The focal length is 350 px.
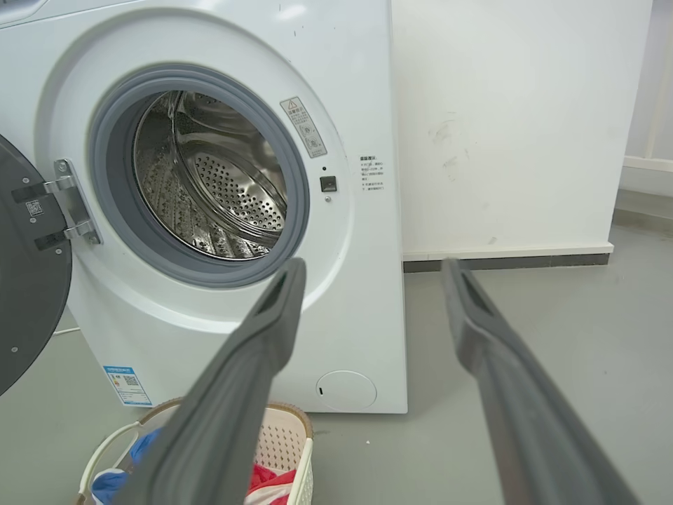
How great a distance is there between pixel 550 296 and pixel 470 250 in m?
0.274

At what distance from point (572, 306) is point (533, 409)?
1046 mm

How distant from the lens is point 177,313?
2.121ft

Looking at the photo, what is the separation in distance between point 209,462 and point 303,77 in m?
0.441

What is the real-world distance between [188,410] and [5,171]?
0.617 meters

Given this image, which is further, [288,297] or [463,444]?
[463,444]

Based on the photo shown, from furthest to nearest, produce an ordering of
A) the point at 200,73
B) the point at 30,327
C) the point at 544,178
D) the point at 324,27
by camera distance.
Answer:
the point at 544,178
the point at 30,327
the point at 200,73
the point at 324,27

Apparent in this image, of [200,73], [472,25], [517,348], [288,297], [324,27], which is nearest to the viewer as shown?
[517,348]

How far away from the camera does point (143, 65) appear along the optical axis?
1.544 feet

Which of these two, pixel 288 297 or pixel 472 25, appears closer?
pixel 288 297

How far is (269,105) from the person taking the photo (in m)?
0.464

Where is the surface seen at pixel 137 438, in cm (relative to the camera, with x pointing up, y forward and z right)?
(-29.5, 57.2, -31.6)

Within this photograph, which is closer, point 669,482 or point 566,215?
point 669,482

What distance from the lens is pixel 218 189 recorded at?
36.95 inches

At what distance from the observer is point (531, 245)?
1.067 m

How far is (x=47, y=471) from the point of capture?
700mm

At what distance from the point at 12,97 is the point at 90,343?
17.40 inches

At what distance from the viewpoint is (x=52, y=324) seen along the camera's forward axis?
568 mm

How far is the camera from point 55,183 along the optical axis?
54.4 centimetres

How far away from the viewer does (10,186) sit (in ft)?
1.638

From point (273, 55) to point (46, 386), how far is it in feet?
3.361

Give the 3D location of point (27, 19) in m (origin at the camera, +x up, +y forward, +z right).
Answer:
(0.297, 0.448, -0.394)

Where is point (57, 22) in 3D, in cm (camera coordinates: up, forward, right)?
(29.0, 44.4, -35.1)
